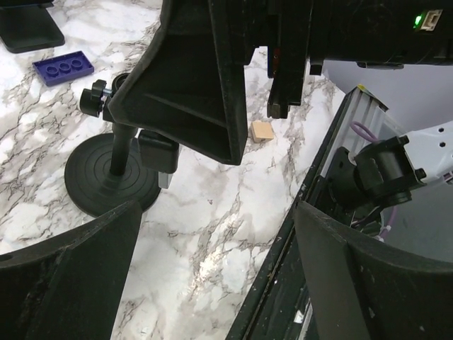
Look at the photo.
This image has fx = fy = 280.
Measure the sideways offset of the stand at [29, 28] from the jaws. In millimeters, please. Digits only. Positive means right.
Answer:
-257
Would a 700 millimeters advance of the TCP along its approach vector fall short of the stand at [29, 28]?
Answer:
nope
